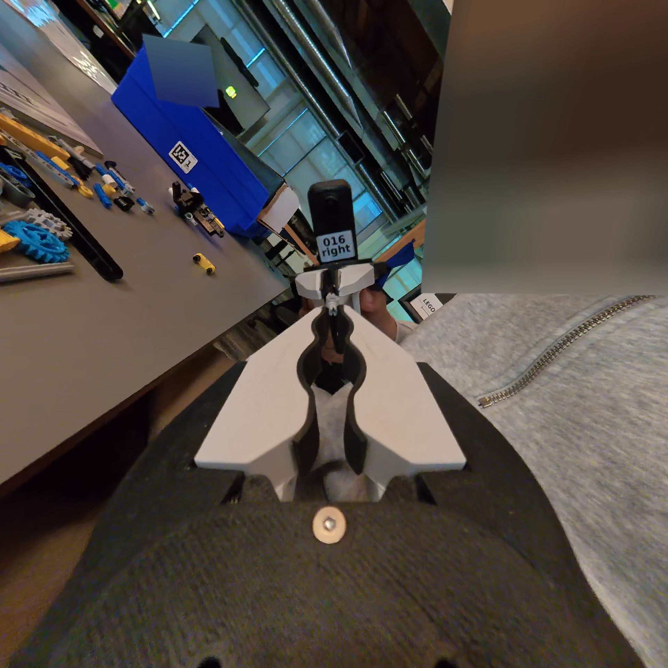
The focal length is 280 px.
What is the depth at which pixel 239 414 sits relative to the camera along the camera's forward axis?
0.248 feet

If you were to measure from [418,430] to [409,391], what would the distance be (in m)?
0.014

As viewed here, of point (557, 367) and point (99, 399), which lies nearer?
point (99, 399)

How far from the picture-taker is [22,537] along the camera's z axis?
0.352 ft

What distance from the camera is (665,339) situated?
5.86 inches

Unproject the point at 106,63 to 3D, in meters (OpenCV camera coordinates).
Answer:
(-1.523, -1.817, 1.880)

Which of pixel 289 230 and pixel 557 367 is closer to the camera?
pixel 557 367

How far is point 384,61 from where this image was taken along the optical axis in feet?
12.324

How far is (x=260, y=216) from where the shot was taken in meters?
0.546

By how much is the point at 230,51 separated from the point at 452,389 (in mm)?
7075

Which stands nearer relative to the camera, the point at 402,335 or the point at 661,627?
the point at 661,627

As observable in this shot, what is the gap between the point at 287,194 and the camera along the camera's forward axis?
21.44 inches

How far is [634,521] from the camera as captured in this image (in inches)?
4.37

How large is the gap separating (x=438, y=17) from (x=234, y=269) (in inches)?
117.00

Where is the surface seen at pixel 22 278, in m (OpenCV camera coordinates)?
(-0.126, -0.022, 0.114)

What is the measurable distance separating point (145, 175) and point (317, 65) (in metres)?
5.846

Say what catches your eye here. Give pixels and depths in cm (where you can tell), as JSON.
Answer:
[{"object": "long black beam", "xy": [86, 246], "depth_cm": 15.3}, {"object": "black sub-assembly", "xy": [197, 213], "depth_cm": 36.2}, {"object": "small light-grey pin", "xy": [331, 301]}, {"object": "grey table", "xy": [108, 325], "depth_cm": 13.7}, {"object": "blue bin", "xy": [191, 155], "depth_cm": 47.3}]

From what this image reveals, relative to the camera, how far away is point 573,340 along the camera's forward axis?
0.185 m
